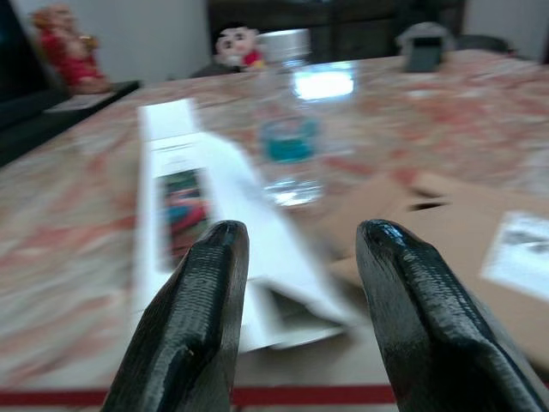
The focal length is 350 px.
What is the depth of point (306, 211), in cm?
29.7
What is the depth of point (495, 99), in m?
0.50
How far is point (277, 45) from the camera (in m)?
0.25
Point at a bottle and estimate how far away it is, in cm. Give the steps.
Location: (288, 128)
Edges: (277, 32), (297, 204)
Size in the image = √((297 - 277)² + (204 - 32)²) = 173 px
Physical size ≈ 13.8 cm
Distance from the camera = focal length × physical size / size in the image = 350 × 13.8 / 173 = 27.9 cm
